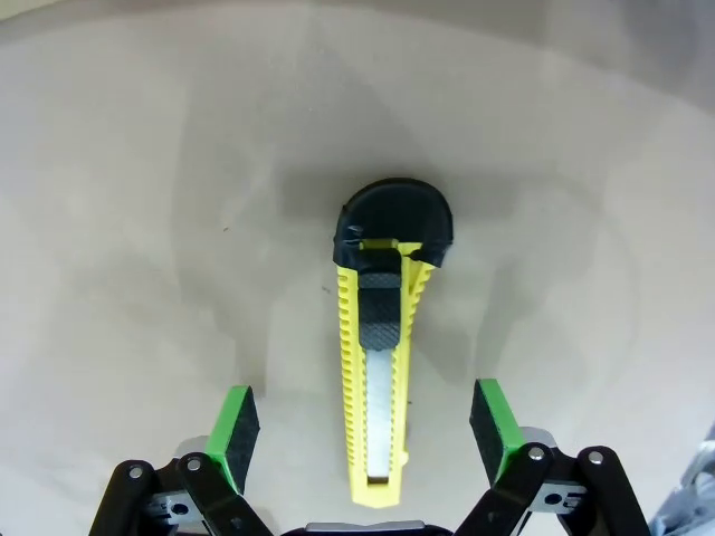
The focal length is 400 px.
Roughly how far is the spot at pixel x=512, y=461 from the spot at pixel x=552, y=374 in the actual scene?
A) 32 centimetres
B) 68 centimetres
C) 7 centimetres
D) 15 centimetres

C

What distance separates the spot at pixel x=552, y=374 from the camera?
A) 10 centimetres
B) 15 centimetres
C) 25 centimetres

B

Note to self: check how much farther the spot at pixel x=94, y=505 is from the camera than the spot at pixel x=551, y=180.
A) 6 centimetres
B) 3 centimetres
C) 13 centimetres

A

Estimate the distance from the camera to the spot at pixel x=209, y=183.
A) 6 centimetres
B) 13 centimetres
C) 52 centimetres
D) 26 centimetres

B

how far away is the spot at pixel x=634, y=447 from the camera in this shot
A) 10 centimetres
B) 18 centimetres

B

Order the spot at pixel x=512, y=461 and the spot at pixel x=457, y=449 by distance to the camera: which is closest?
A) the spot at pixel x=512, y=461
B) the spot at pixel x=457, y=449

A

